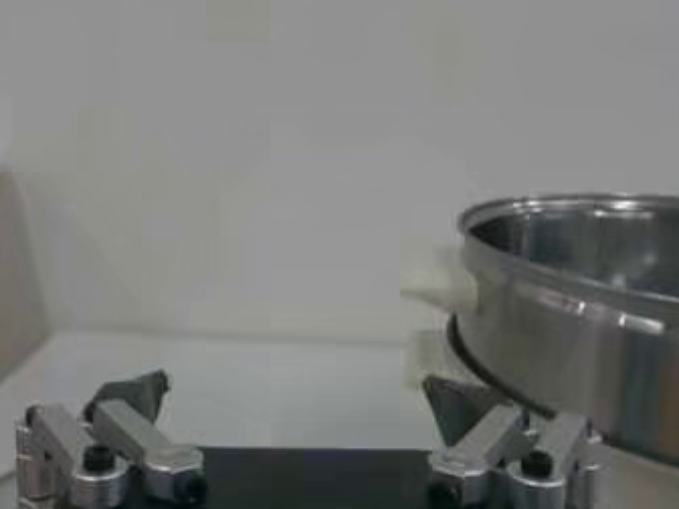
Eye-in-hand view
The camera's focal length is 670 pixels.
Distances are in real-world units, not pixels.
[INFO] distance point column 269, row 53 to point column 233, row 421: 38.9 cm
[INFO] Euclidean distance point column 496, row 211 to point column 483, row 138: 27.0 cm
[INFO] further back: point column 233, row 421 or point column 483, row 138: Point column 483, row 138
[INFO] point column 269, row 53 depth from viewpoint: 72.0 cm
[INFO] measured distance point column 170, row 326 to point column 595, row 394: 57.1 cm
